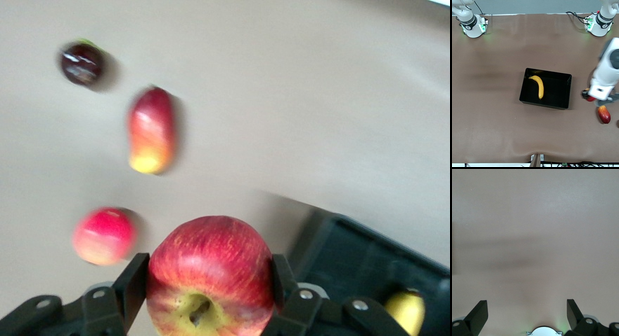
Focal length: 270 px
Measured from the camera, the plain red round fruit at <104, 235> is 367 mm away.
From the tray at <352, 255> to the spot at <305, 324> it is 368 mm.
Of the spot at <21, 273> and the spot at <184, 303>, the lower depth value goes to the spot at <184, 303>.
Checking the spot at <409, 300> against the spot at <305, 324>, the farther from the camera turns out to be the spot at <409, 300>.
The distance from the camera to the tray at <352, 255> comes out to 407 mm.
